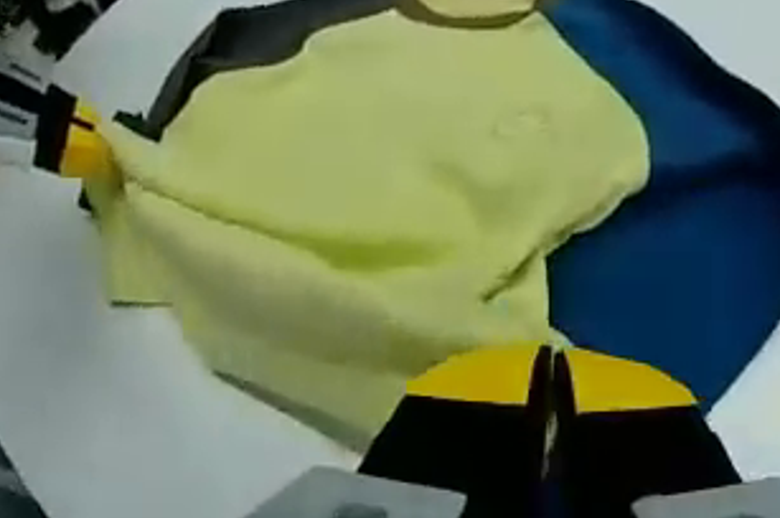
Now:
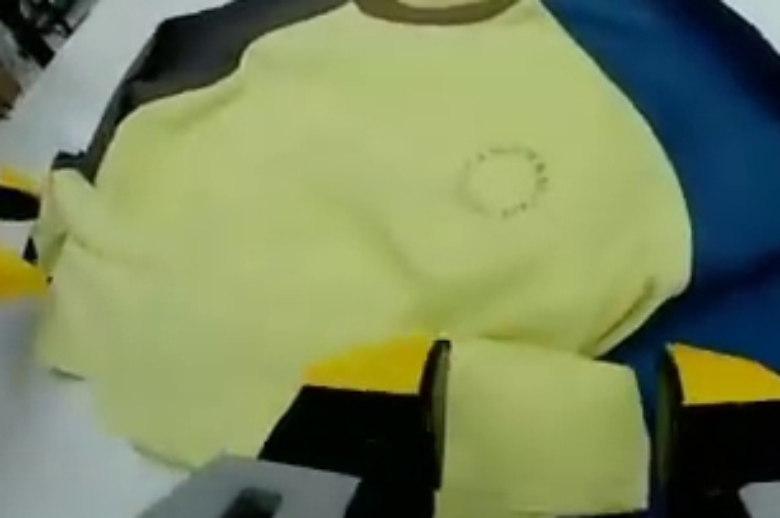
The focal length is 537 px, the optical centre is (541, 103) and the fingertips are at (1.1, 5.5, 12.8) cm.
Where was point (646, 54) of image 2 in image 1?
[622, 55]
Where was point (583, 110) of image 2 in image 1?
[575, 90]
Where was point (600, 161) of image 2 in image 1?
[587, 121]
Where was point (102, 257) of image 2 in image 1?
[169, 198]
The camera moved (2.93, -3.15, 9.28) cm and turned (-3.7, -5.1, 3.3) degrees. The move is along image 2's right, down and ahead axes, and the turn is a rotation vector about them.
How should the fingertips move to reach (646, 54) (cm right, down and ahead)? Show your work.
Match in image 1: (622, 55)
Lens distortion: small
Without the rotation = (622, 55) rotated by (3.7, 5.1, -3.3) degrees = (669, 13)
Parallax in y = 13 − 54 = -41 px
Pixels from centre = 13 − 103 = -90 px
Depth = (focal length × move down − pixels from centre × move ahead) / parallax = (537 × (-3.15) − (-90) × 9.28) / (-41) = (-1691.55 − (-835.2)) / (-41) = -856.35 / (-41) = 20.9 cm
Right of the camera = (x − centre x) × depth / focal length = (646 − 541) × 20.9 / 537 = 4.1 cm
Down from the camera = (y − centre y) × depth / focal length = (54 − 103) × 20.9 / 537 = -1.9 cm
From the fingertips = (right, down, depth) − fingertips = (4.1, -1.9, 20.9) − (1.1, 5.5, 12.8) = (3.0, -7.4, 8.1) cm
Between the fingers? no
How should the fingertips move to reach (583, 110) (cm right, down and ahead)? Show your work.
Match in image 1: (575, 90)
Lens distortion: small
Without the rotation = (575, 90) rotated by (3.7, 5.1, -3.3) degrees = (622, 52)
Parallax in y = 52 − 110 = -58 px
Pixels from centre = 52 − 103 = -51 px
Depth = (focal length × move down − pixels from centre × move ahead) / parallax = (537 × (-3.15) − (-51) × 9.28) / (-58) = (-1691.55 − (-473.28)) / (-58) = -1218.27 / (-58) = 21.0 cm
Right of the camera = (x − centre x) × depth / focal length = (583 − 541) × 21.0 / 537 = 1.6 cm
Down from the camera = (y − centre y) × depth / focal length = (110 − 103) × 21.0 / 537 = 0.3 cm
From the fingertips = (right, down, depth) − fingertips = (1.6, 0.3, 21.0) − (1.1, 5.5, 12.8) = (0.5, -5.2, 8.2) cm
Between the fingers? no
